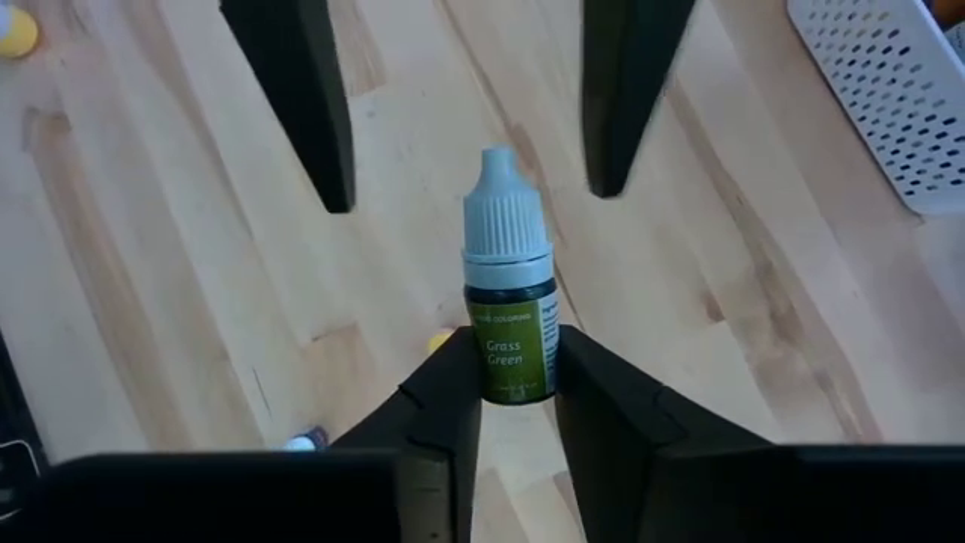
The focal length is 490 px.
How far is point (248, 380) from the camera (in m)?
0.325
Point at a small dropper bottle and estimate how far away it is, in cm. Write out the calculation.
Location: (507, 254)
Endpoints: (499, 146), (519, 404)
Span in the image = √((519 - 499)² + (404 - 146)²) = 259 px
Physical span ≈ 4.8 cm
Distance = focal length · physical span / span in the image = 490 · 4.8 / 259 = 9.1 cm
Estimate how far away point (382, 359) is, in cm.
32.3
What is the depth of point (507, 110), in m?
0.333
